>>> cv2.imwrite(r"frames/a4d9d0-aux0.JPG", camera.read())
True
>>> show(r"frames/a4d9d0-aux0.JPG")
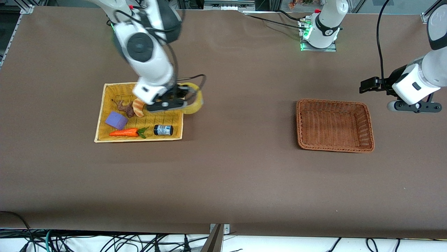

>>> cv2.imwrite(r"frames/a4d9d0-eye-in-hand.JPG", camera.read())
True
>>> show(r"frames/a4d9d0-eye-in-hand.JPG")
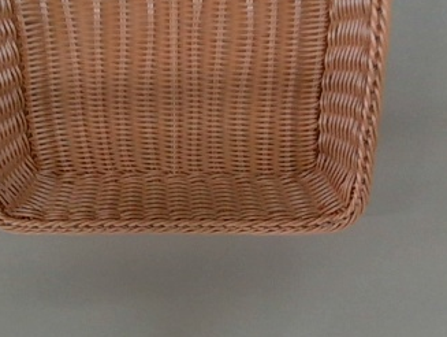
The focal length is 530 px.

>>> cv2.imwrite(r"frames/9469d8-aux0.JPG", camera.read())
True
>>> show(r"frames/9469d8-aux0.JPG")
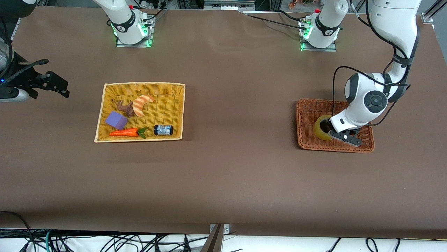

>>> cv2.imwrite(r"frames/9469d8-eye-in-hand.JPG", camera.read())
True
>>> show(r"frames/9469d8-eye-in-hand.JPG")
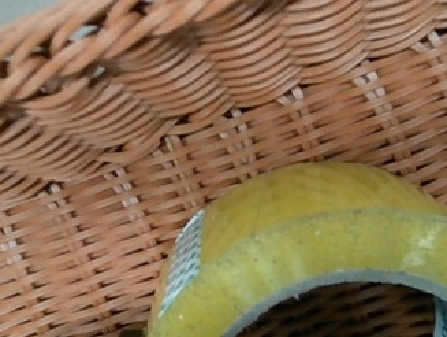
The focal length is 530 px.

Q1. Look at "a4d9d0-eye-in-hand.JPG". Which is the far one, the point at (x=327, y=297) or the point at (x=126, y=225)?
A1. Between the point at (x=126, y=225) and the point at (x=327, y=297), the one that lies farther from the camera is the point at (x=327, y=297).

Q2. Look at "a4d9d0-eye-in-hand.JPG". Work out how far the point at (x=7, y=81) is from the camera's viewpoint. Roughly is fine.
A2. Judging by eye, the point at (x=7, y=81) is 45 centimeters from the camera.

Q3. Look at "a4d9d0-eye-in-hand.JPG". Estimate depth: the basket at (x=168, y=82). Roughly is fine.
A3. The z-distance from the camera to the basket at (x=168, y=82) is 48 centimeters.

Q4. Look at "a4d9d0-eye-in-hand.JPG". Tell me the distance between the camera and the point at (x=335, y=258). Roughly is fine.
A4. The depth of the point at (x=335, y=258) is 56 centimeters.

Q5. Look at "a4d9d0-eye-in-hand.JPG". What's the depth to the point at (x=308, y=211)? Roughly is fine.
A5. Relative to the camera, the point at (x=308, y=211) sits at a depth of 49 centimeters.

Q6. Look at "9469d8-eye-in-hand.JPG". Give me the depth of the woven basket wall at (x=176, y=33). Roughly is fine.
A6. The woven basket wall at (x=176, y=33) sits 11 centimeters from the camera.

